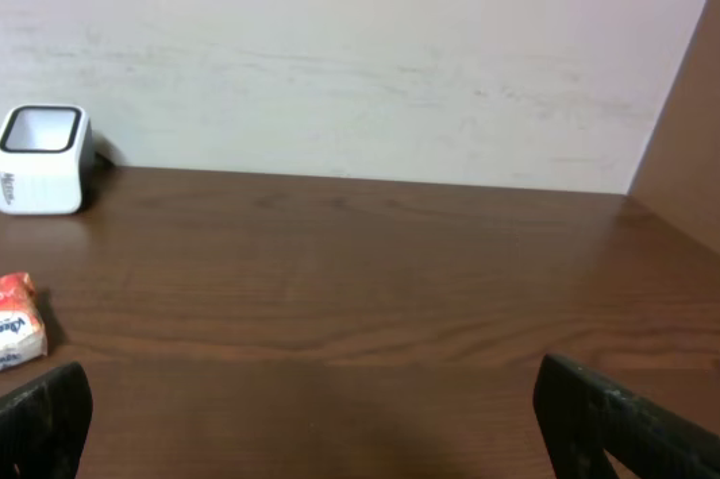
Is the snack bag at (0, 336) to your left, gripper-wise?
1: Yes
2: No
1
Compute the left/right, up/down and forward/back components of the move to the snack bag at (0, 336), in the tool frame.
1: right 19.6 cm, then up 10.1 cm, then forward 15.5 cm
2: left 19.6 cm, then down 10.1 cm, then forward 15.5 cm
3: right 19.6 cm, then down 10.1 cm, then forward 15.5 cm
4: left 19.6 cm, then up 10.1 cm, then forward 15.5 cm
2
